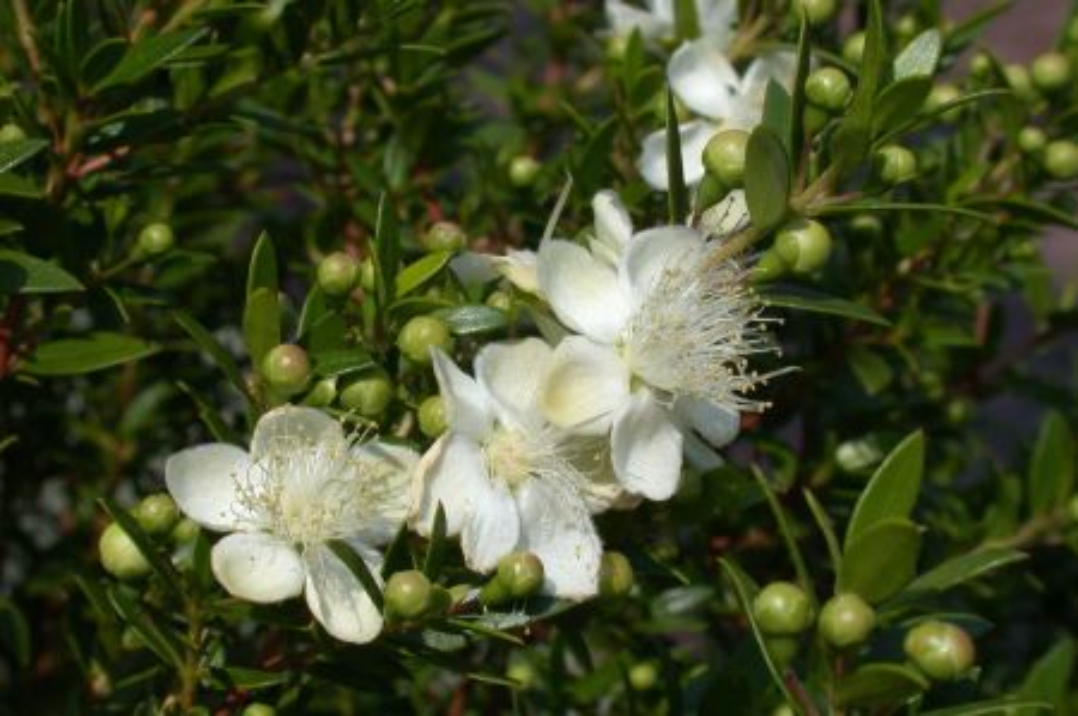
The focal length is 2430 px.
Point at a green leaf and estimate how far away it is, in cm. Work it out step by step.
Location: (87, 355)
Endpoints: (20, 367), (156, 346)
Size in pixels = √((156 − 20)² + (367 − 346)²) = 138 px
True size ≈ 1.2 cm
Depth = focal length × true size ÷ size in pixels = 2430 × 1.2 ÷ 138 = 21.1 cm
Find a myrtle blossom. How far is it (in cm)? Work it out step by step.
Location: (511, 472)
Endpoints: (437, 350), (566, 597)
Size in pixels = √((566 − 437)² + (597 − 350)²) = 279 px
True size ≈ 2.2 cm
Depth = focal length × true size ÷ size in pixels = 2430 × 2.2 ÷ 279 = 19.2 cm
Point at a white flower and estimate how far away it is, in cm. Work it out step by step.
Location: (650, 350)
Endpoints: (636, 235), (669, 496)
Size in pixels = √((669 − 636)² + (496 − 235)²) = 263 px
True size ≈ 2.1 cm
Depth = focal length × true size ÷ size in pixels = 2430 × 2.1 ÷ 263 = 19.4 cm
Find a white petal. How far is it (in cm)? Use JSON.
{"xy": [561, 537], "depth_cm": 19.1}
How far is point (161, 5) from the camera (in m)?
0.212
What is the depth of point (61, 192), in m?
0.208
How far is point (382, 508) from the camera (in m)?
0.189
